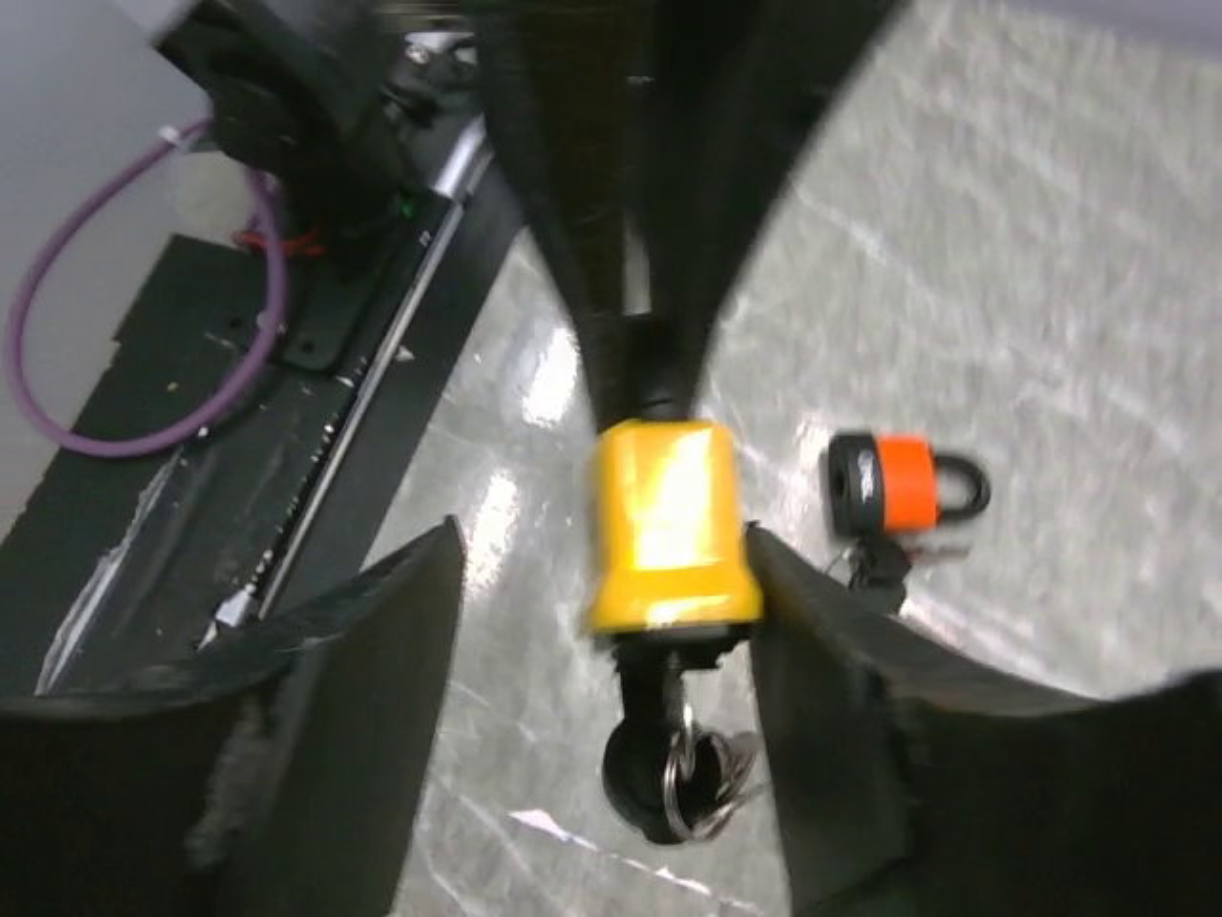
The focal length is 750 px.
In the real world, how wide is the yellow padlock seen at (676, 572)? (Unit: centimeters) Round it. Best guess: 2 centimeters.
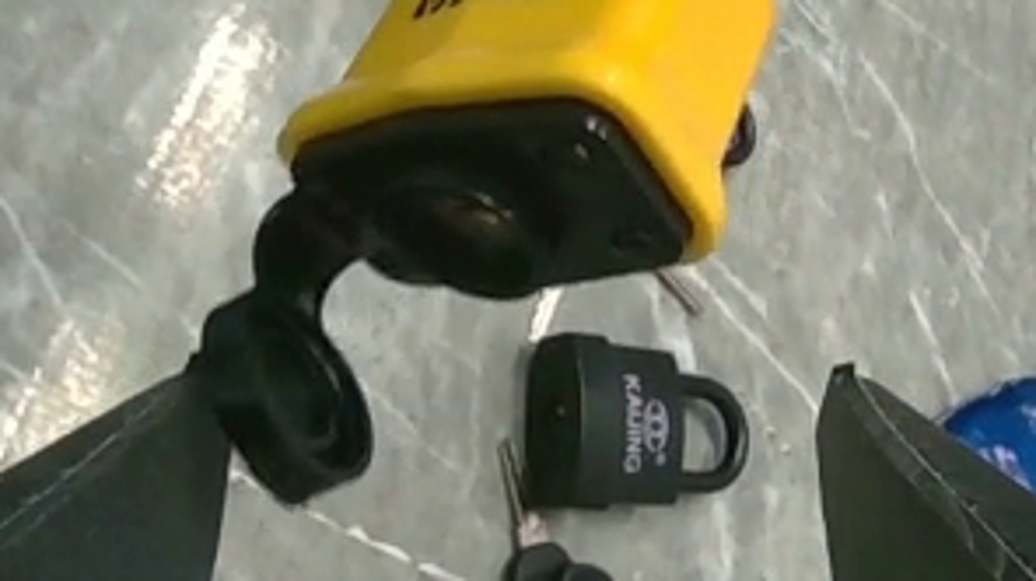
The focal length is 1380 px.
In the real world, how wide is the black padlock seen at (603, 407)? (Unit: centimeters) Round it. Best guess: 5 centimeters.
